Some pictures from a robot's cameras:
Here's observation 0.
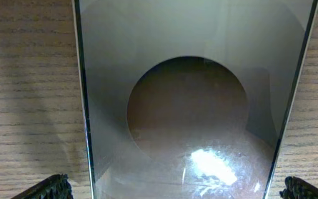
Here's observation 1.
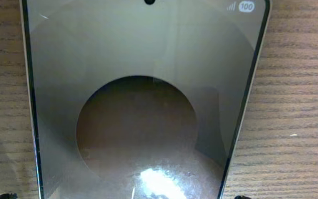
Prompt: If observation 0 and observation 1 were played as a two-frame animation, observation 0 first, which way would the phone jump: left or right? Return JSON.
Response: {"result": "left"}

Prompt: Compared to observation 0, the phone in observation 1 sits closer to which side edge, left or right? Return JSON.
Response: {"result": "left"}

